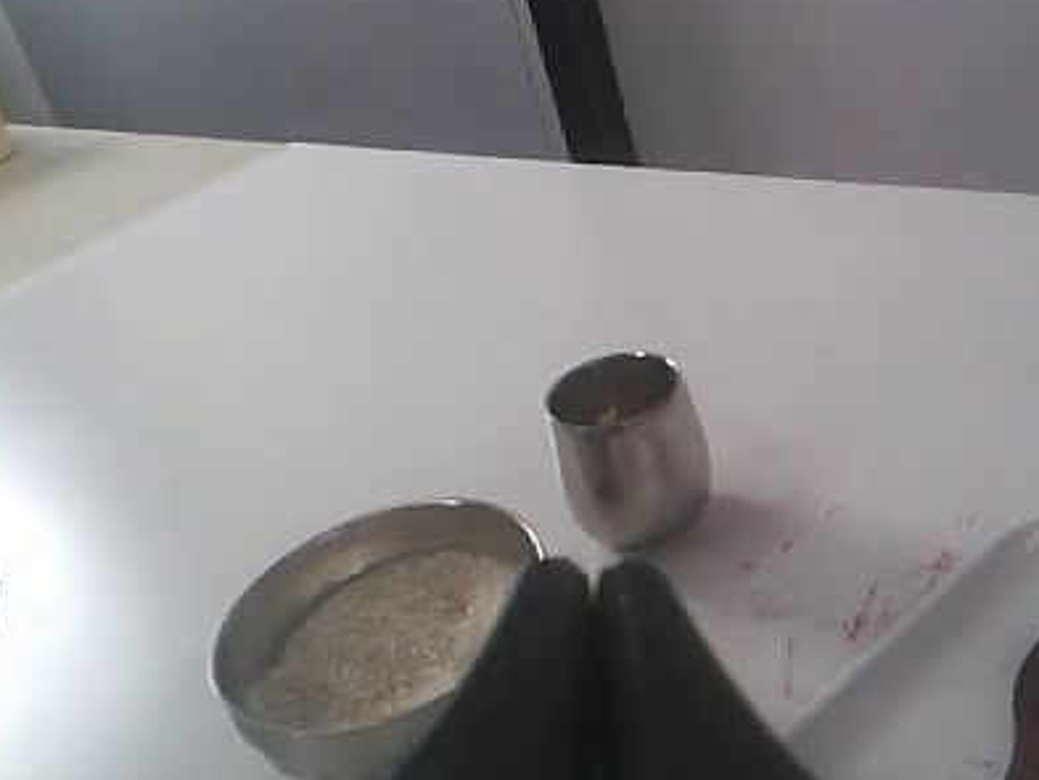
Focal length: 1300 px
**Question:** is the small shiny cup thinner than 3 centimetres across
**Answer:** no

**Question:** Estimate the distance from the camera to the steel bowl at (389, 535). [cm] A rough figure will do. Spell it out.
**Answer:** fifty-nine centimetres

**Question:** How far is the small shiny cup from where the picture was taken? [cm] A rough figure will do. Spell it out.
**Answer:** sixty-one centimetres

